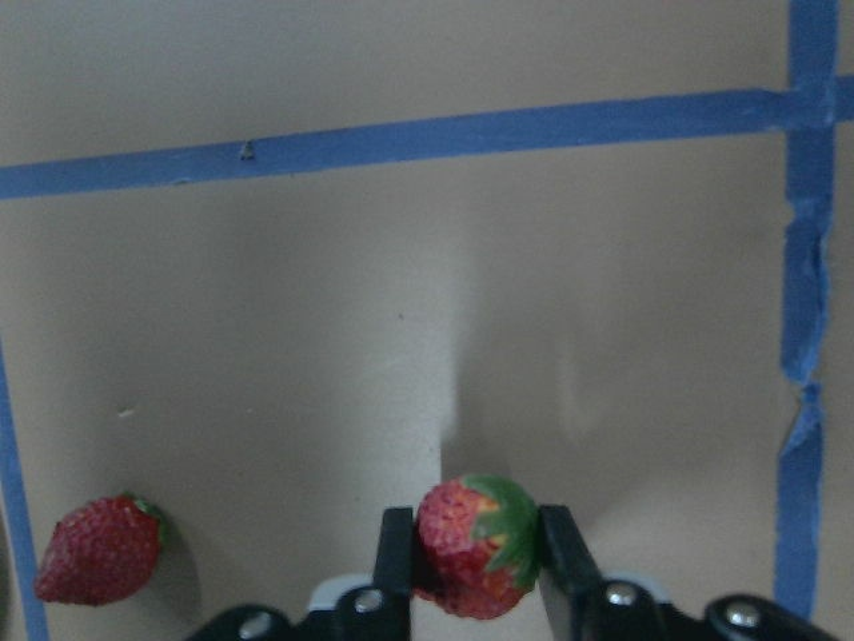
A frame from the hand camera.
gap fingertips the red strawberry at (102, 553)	105 mm.
